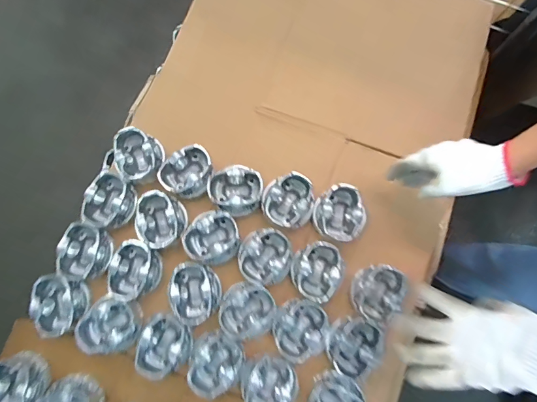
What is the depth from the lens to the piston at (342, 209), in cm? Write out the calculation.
Edges: (339, 183), (339, 241)
True span parallel to the image plane ≈ 9.2 cm
Apparent span = 241 - 183 = 58 px
Focal length ≈ 370 px
Depth = focal length · true span / apparent span = 370 · 9.2 / 58 = 58.7 cm
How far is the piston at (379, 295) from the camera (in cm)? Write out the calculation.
Edges: (380, 264), (380, 326)
True span parallel to the image plane ≈ 9.3 cm
Apparent span = 326 - 264 = 62 px
Depth = focal length · true span / apparent span = 370 · 9.3 / 62 = 55.5 cm
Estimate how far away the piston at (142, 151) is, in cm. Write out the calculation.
Edges: (136, 127), (136, 184)
True span parallel to the image plane ≈ 9.0 cm
Apparent span = 184 - 127 = 57 px
Depth = focal length · true span / apparent span = 370 · 9.0 / 57 = 58.4 cm
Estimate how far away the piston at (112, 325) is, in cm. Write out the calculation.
Edges: (75, 326), (141, 326)
True span parallel to the image plane ≈ 9.8 cm
Apparent span = 141 - 75 = 66 px
Depth = focal length · true span / apparent span = 370 · 9.8 / 66 = 54.9 cm
